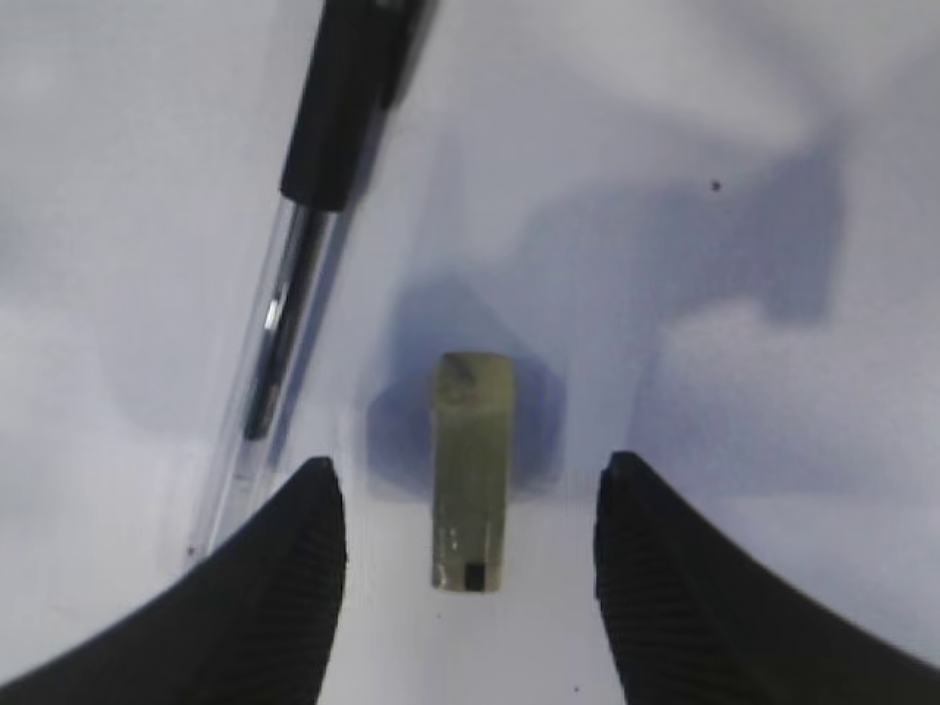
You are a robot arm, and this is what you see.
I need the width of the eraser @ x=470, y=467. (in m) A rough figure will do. Roughly 0.01 metres.
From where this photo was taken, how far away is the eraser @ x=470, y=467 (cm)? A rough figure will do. Roughly 11 centimetres.
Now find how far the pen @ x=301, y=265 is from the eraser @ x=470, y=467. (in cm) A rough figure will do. Roughly 4 centimetres.
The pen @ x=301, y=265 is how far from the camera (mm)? Roughly 117 millimetres.
